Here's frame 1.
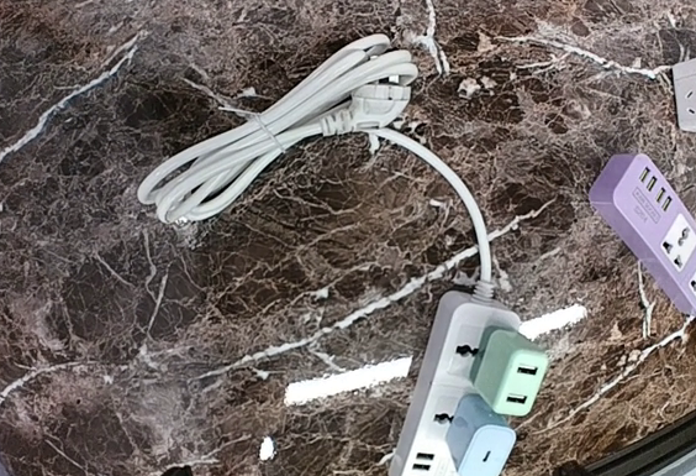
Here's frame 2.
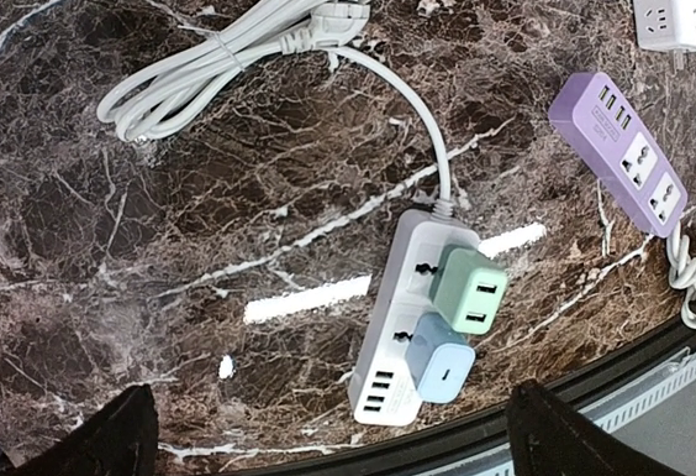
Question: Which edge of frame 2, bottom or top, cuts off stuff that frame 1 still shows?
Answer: Top

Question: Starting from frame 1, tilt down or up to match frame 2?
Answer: Down

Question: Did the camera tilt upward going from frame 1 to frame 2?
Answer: No

